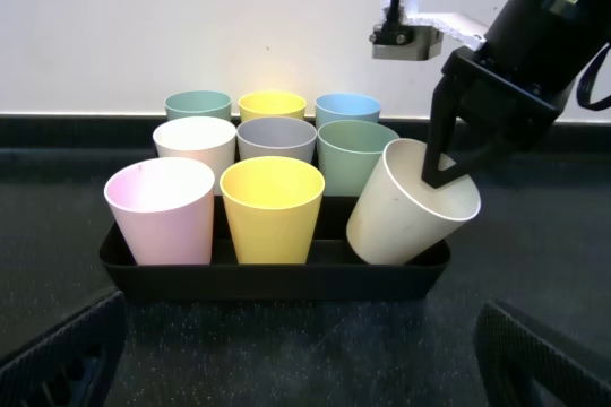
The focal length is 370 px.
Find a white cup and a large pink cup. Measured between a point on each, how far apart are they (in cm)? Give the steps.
White cup: at (406, 215), depth ≈ 24.2 cm
Large pink cup: at (160, 191), depth ≈ 28.0 cm
Difference in the image plane ≈ 17.6 cm
Depth difference = 28.0 - 24.2 = 3.8 cm
Total distance = √(difference in the image plane² + depth difference²) = √(17.6² + 3.8²) = 18.0 cm
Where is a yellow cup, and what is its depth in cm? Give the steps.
Position in the image: (273, 185)
Opposite edges: (272, 156), (272, 262)
Size in pixels = 262 - 156 = 106 px
True size ≈ 8.3 cm
Distance from the camera = focal length · true size / size in pixels = 370 · 8.3 / 106 = 29.0 cm
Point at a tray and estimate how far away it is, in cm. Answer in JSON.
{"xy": [336, 277], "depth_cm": 26.3}
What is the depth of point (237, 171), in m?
0.274
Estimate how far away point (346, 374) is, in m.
0.235
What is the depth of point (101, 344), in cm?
8.5
